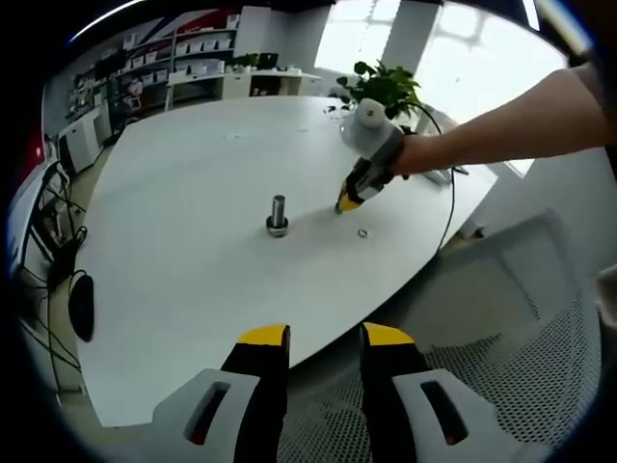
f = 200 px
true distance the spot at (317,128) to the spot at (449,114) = 103in.
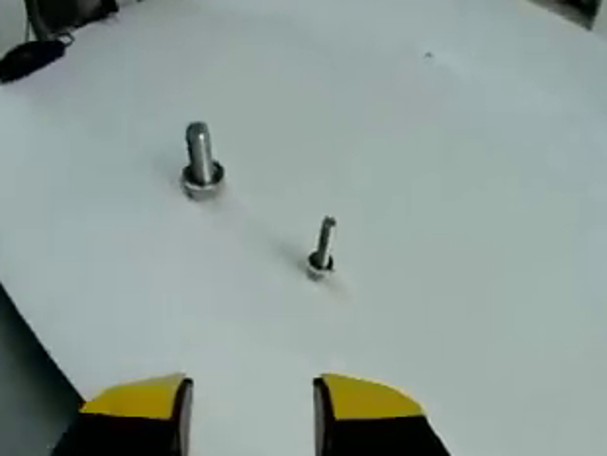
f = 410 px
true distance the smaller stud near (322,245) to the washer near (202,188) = 5in.
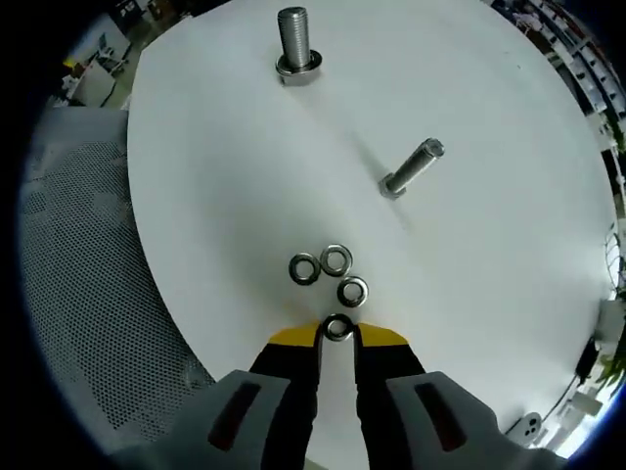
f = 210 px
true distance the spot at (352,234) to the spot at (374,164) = 2in.
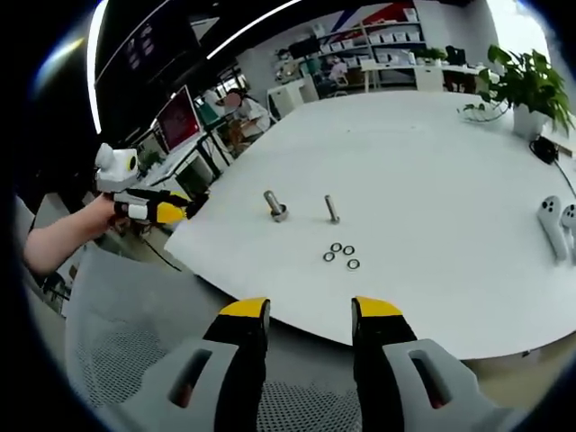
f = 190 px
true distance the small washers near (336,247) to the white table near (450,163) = 13in.
